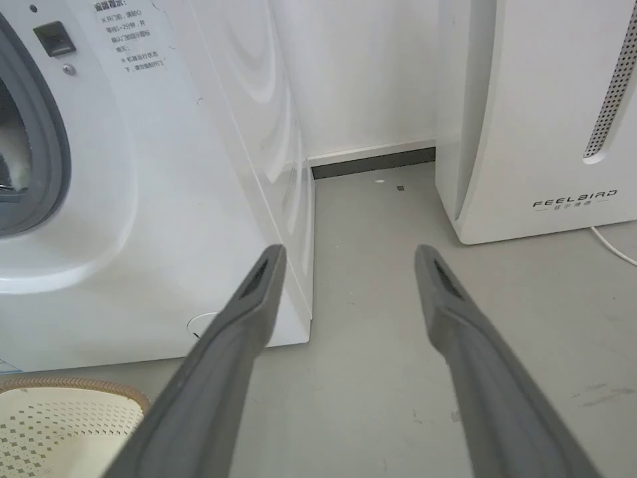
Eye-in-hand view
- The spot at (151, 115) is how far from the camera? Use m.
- From where the picture was taken, the spot at (151, 115) is about 0.276 m away.
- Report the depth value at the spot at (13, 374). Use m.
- Looking through the camera, the spot at (13, 374) is about 0.655 m away.
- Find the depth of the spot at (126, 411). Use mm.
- The depth of the spot at (126, 411) is 432 mm.
